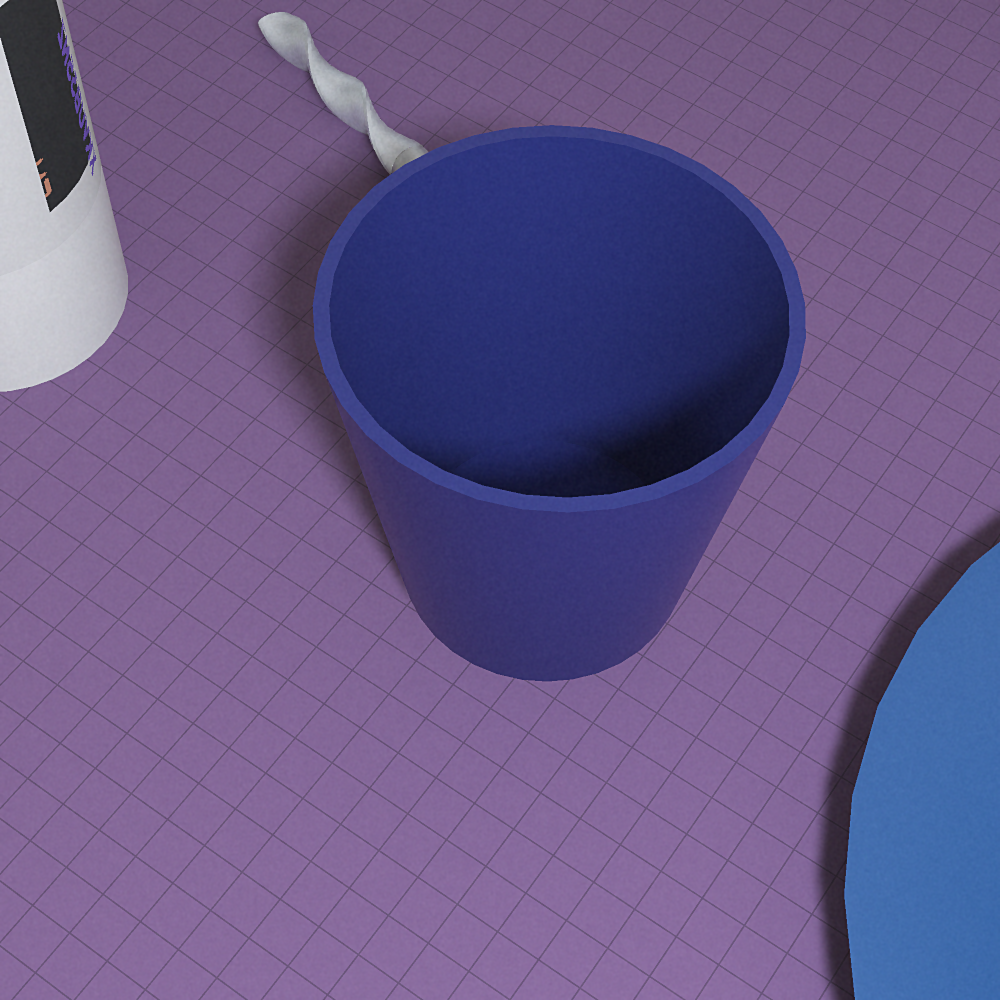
The cup located at (555, 382) sits 40.9 cm from the camera.
Looking through the camera, the spot at (363, 352) is about 36.1 cm away.
A string stretched from the cup located at (555, 382) to the spot at (293, 287) would measure 8.1 cm.
In terms of distance to the camera, between the spot at (823, 965) and the spot at (924, 385) the larger belongs to the spot at (924, 385).
The spot at (293, 287) lies at roughly 45.2 cm from the camera.
